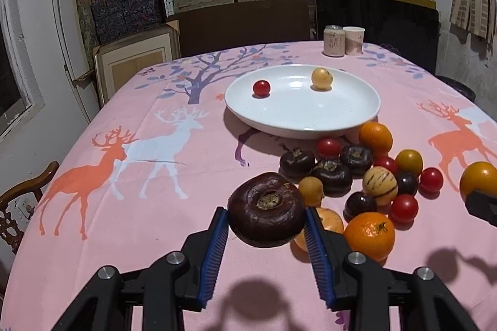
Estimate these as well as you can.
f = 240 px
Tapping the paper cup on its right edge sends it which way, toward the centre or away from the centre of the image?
toward the centre

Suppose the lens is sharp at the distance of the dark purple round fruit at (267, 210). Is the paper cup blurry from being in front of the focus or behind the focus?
behind the focus

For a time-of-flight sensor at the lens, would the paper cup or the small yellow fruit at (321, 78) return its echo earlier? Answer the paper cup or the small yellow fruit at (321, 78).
the small yellow fruit

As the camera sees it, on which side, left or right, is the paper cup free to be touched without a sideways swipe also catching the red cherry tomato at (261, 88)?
right

